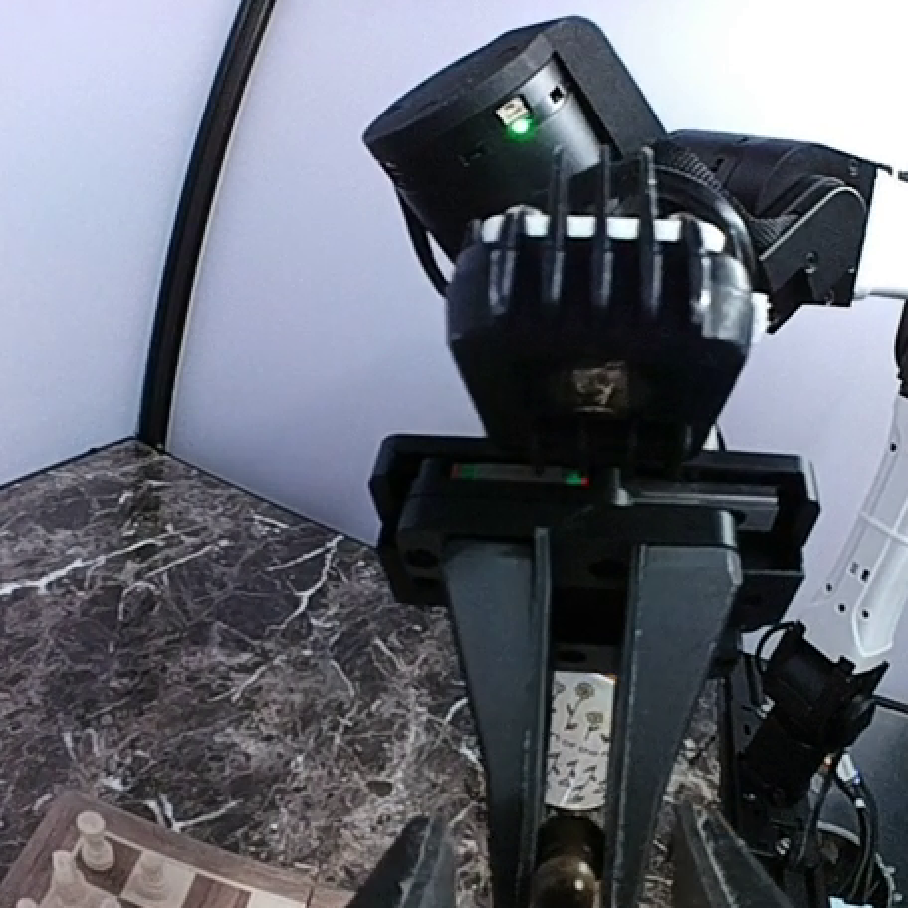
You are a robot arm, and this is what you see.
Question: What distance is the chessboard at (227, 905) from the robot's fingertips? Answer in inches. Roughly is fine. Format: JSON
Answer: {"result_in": 11}

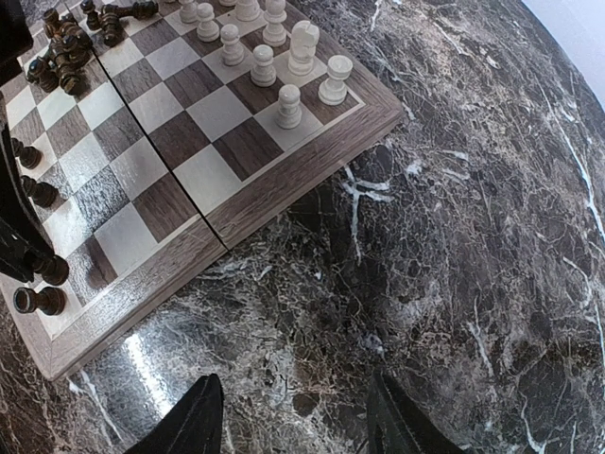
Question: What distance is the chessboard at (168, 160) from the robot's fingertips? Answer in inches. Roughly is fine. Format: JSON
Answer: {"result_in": 6}

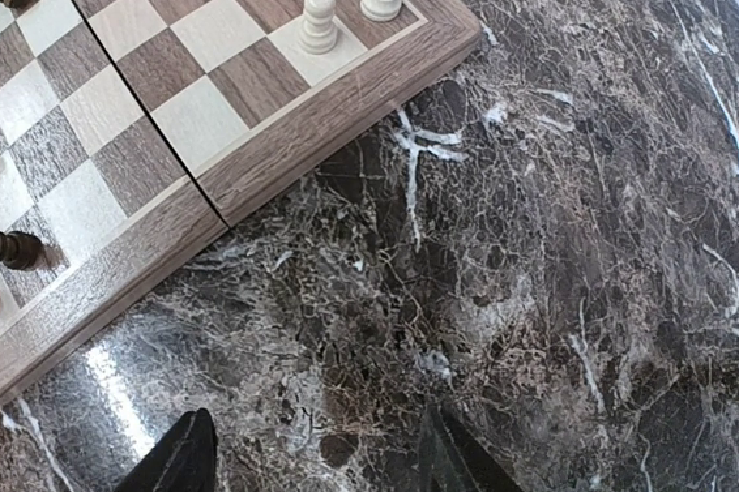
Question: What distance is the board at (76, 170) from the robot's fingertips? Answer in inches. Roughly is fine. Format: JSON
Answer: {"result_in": 5}

